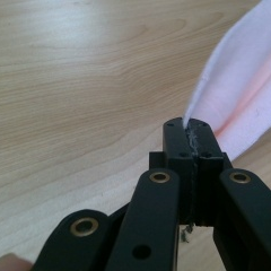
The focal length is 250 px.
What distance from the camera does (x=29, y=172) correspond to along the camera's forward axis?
0.472ft

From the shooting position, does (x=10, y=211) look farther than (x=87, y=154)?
No

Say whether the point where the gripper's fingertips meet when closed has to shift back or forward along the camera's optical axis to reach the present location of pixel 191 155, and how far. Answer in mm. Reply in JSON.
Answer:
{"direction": "back", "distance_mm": 29}

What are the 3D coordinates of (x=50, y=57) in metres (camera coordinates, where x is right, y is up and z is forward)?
(-0.062, 0.058, 0.189)

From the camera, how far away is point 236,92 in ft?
0.51

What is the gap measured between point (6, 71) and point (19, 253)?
4.66 inches

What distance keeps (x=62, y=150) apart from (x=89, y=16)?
0.429 feet

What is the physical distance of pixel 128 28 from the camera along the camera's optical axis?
217mm

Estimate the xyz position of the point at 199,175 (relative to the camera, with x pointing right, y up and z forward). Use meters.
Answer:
(0.022, -0.014, 0.082)

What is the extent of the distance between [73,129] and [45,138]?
17mm

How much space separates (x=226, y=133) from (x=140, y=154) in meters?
0.06

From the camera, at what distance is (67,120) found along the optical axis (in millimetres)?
164

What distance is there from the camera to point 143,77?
190 mm

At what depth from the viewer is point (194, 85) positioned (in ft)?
0.64

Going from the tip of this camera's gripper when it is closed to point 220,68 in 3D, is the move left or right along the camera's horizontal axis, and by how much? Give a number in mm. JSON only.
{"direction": "right", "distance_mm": 35}

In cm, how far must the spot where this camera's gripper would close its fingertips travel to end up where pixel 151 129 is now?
5.8

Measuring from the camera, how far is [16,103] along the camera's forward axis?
16.5 cm

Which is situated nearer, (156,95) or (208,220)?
(208,220)

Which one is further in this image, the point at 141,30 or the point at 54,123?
the point at 141,30

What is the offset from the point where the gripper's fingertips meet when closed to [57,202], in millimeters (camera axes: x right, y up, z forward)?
(-63, -29, 25)

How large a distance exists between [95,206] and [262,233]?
10.3cm

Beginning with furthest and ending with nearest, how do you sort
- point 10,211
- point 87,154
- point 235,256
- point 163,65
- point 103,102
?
point 163,65 → point 103,102 → point 87,154 → point 10,211 → point 235,256

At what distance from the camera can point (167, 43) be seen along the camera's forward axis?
214 millimetres

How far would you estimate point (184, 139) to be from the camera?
0.09 m

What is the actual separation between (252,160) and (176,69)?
94 millimetres

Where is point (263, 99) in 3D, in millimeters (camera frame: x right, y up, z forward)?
(86, 24, 156)

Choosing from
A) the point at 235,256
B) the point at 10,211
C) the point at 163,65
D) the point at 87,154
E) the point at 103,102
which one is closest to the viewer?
the point at 235,256
